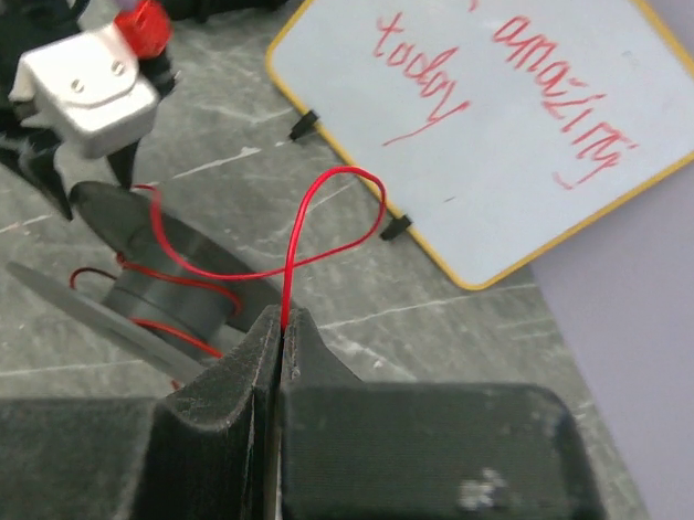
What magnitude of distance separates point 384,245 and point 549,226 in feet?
0.558

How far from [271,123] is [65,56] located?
33.3 cm

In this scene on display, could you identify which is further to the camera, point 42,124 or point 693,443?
point 693,443

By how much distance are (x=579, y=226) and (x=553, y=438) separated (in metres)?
0.509

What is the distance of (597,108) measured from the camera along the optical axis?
0.447m

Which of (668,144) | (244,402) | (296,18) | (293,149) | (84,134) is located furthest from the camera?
(293,149)

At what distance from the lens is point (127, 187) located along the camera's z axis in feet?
1.168

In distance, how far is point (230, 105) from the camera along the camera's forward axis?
50.5cm

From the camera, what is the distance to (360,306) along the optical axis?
1.699 feet

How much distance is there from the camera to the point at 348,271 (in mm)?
522

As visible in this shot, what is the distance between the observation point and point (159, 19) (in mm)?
213

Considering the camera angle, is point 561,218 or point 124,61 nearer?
point 124,61

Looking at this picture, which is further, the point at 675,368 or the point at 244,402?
the point at 675,368

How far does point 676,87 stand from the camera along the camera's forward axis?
0.427 metres

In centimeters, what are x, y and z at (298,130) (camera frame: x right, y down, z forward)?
(-5.2, -13.7, 50.7)

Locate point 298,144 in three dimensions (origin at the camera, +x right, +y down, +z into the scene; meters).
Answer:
(-0.055, -0.129, 0.531)

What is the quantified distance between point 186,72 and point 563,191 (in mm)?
401

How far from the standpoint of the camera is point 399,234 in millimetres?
529

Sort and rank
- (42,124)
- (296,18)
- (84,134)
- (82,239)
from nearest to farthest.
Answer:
(84,134) → (42,124) → (82,239) → (296,18)

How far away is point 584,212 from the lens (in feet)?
1.595

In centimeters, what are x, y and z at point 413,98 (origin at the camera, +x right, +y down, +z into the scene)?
(6.5, -16.0, 48.3)

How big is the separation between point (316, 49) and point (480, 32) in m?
0.157

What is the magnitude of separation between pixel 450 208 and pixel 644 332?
0.259 metres
